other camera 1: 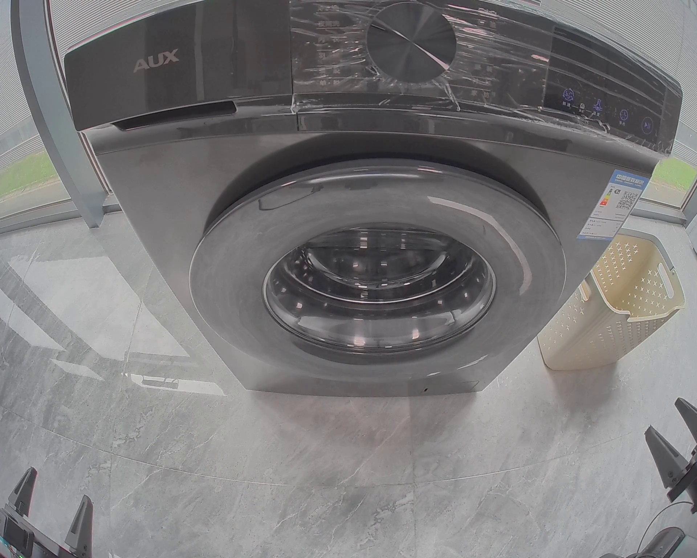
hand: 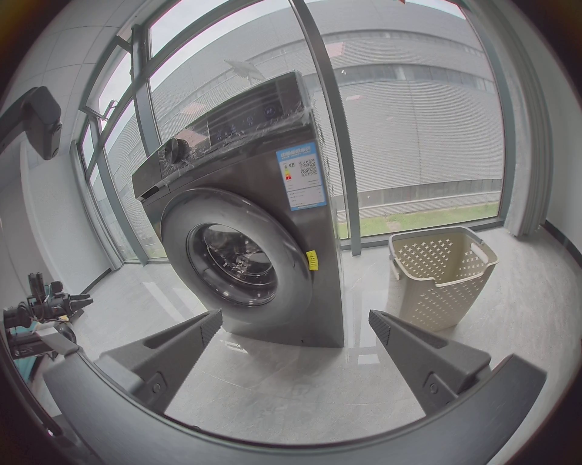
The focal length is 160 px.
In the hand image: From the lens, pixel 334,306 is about 406 mm away.
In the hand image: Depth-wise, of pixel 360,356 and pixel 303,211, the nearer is pixel 303,211.
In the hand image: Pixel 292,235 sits 328 mm from the camera.
